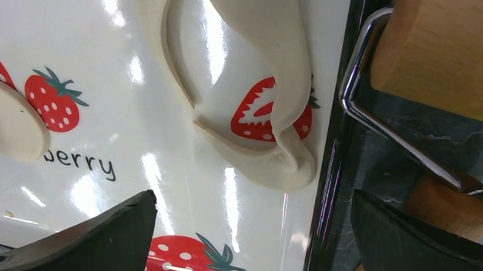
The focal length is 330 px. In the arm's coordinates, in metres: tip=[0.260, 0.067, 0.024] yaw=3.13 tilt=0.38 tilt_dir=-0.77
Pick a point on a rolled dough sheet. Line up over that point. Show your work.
Rolled dough sheet: at (270, 65)
Spot straight below the gripper: (257, 188)
Error right in the image ≈ 0.003 m
Error up in the image ≈ 0.057 m
Image right, in the arm's axes = (cos(yaw), sin(yaw)) = (cos(3.13), sin(3.13)) = (-1.000, 0.012)
Image up, in the arm's axes = (-sin(yaw), cos(yaw)) = (-0.012, -1.000)
Move = error right * image right + error up * image up = 0.003 * (-1.000, 0.012) + 0.057 * (-0.012, -1.000) = (-0.004, -0.057) m
New position = tip + move = (0.260, 0.067) + (-0.004, -0.057) = (0.256, 0.010) m
Length of the move = sqrt((-0.004)^2 + (-0.057)^2) = 0.057 m
Lined up to begin with (within 0.02 m)? 0.057 >= 0.02, so no
